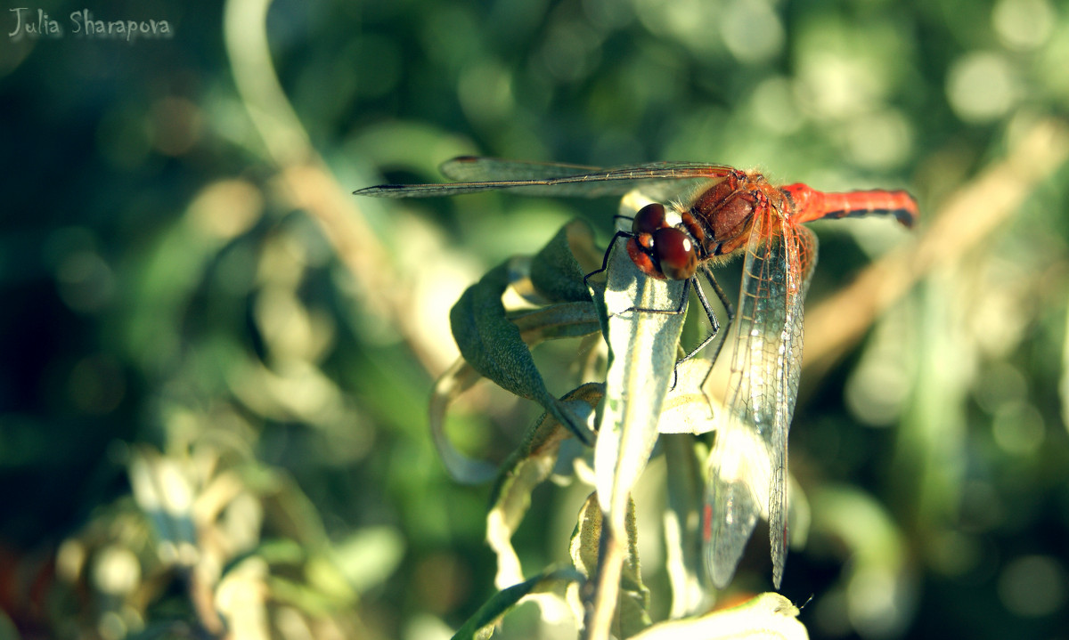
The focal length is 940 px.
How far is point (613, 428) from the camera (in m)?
0.06
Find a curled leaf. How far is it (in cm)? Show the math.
Pixel: (527, 479)
Edge pixels: (495, 583), (583, 384)
Size in the image = √((583 − 495)² + (583 − 384)²) = 218 px
True size ≈ 1.7 cm
Depth = focal length × true size / size in the image = 940 × 1.7 / 218 = 7.3 cm
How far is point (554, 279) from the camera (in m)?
0.07
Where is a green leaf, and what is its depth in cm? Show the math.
Pixel: (632, 371)
Edge pixels: (616, 524), (642, 201)
Size in the image = √((642 − 616)² + (524 − 201)²) = 324 px
True size ≈ 2.2 cm
Depth = focal length × true size / size in the image = 940 × 2.2 / 324 = 6.4 cm
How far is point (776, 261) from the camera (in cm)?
10.3
